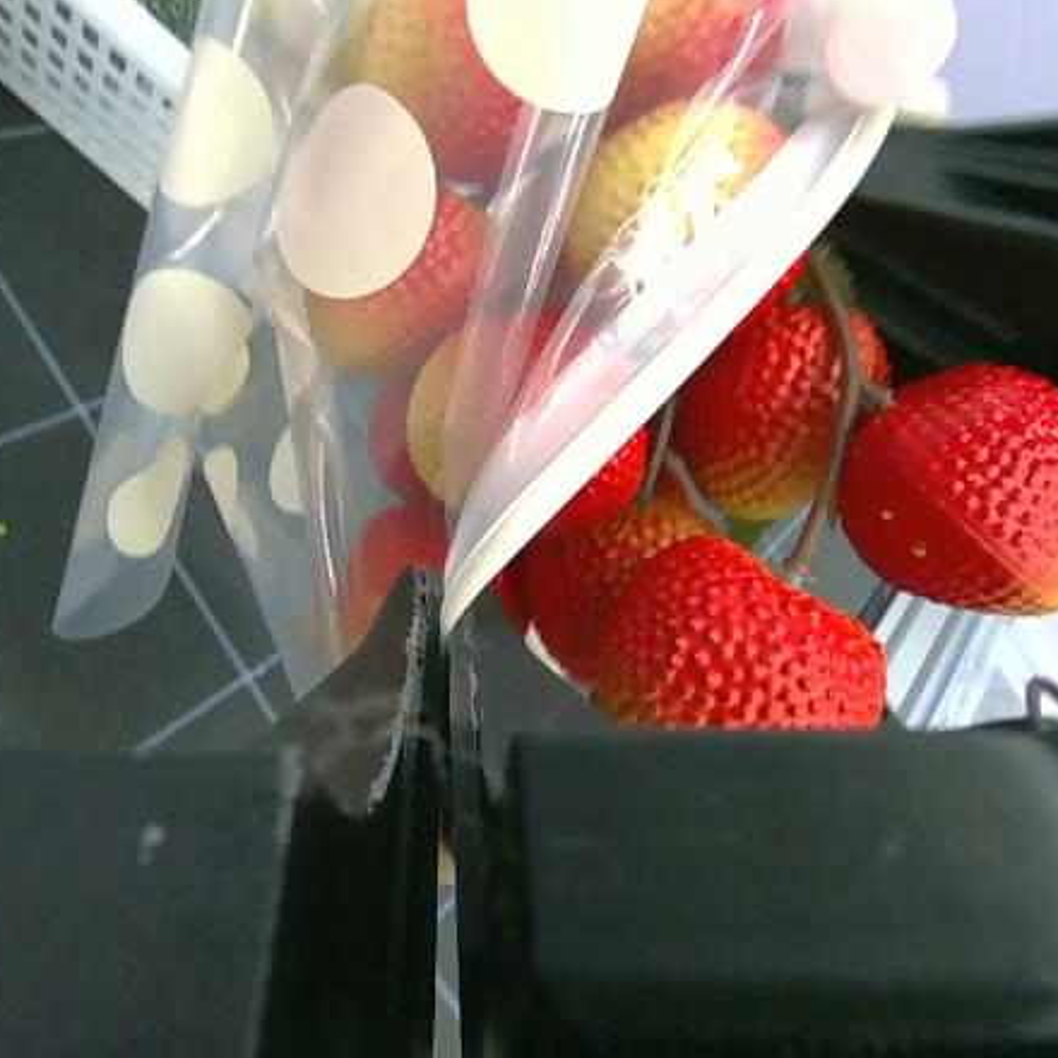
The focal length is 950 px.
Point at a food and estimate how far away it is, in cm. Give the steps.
Pixel: (979, 498)
Opposite edges: (963, 608), (1001, 365)
Span in the image = sqrt((1001 - 963)^2 + (608 - 365)^2) = 246 px
Actual span: about 3.6 cm
Depth = focal length * actual span / span in the image = 950 * 3.6 / 246 = 13.9 cm
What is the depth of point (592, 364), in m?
0.119
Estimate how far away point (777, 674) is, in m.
0.118
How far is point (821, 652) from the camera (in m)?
0.121
